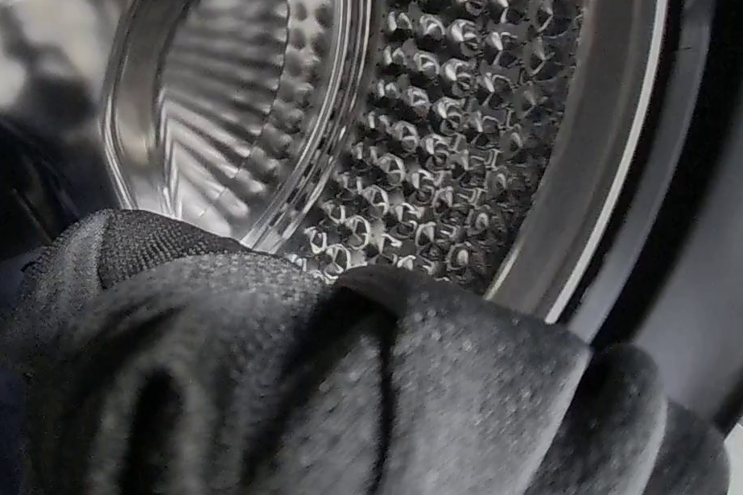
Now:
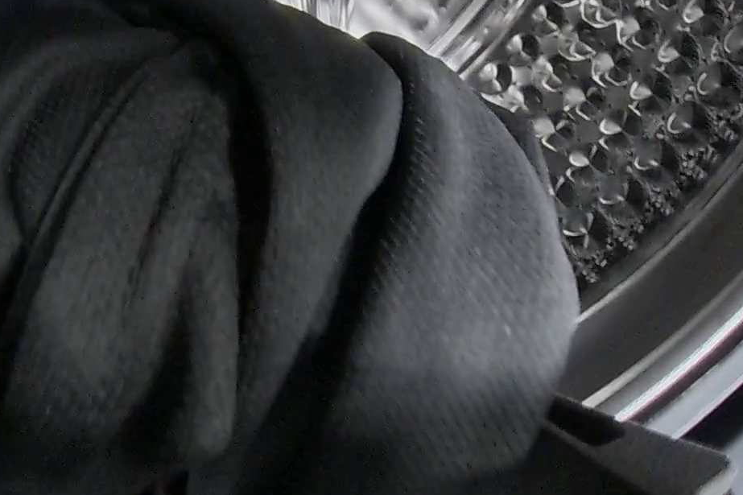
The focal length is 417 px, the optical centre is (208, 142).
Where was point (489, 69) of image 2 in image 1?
[302, 232]
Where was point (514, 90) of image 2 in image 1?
[323, 248]
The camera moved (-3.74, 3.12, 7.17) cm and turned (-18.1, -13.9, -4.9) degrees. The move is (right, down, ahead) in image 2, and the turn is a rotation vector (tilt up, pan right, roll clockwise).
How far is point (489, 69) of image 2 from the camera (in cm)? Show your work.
Same point in image 1: (302, 232)
Lens distortion: too large to triangulate
Estimated depth ≈ 26.3 cm
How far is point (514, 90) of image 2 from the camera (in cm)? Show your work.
Same point in image 1: (323, 248)
Lens distortion: too large to triangulate
Estimated depth ≈ 24.6 cm
